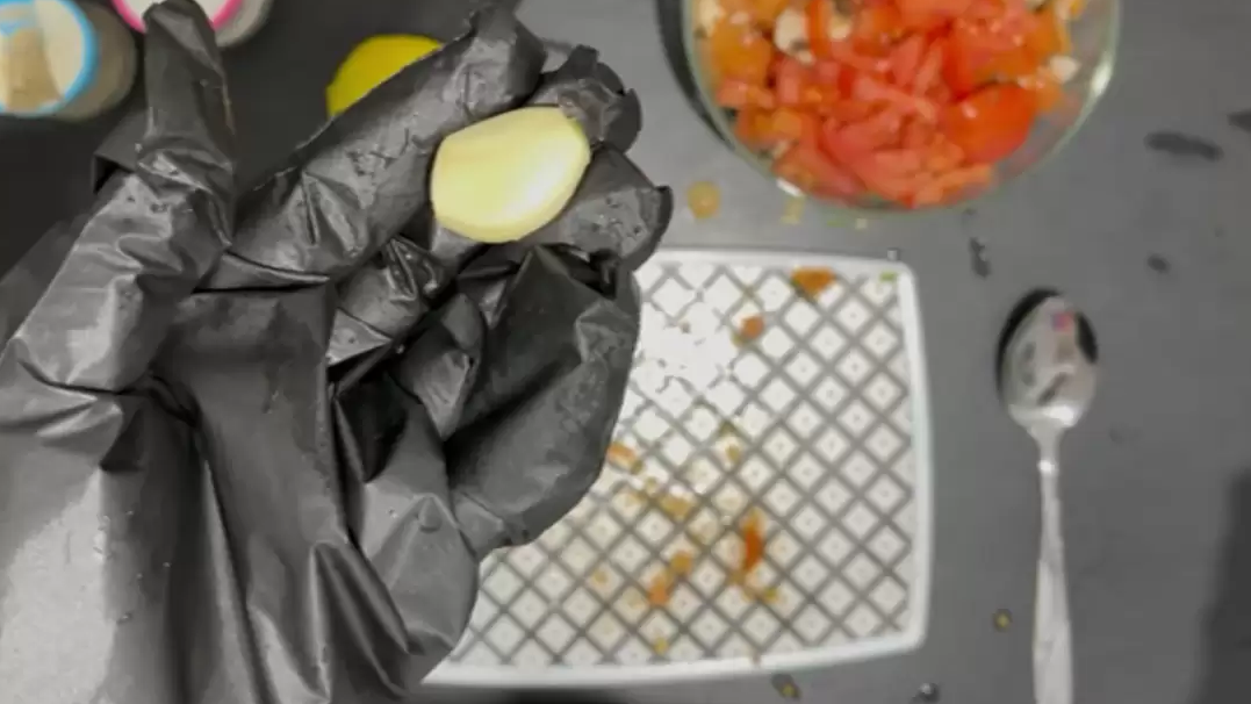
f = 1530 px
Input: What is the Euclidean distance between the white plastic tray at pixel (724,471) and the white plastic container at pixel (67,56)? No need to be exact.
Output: 28 cm.
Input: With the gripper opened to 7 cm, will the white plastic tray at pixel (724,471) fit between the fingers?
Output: No.
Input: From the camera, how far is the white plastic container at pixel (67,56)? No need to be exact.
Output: 52 cm.
